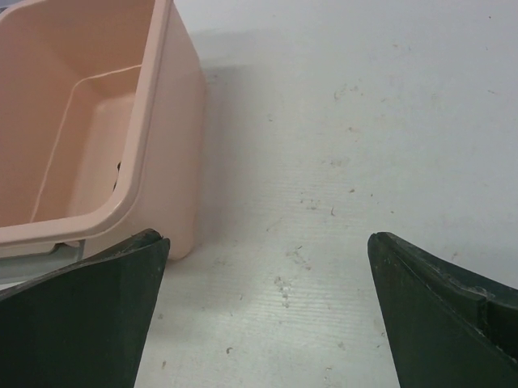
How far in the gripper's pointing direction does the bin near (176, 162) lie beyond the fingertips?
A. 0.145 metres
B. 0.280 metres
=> A.
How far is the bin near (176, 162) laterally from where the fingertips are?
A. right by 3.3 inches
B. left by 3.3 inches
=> B.
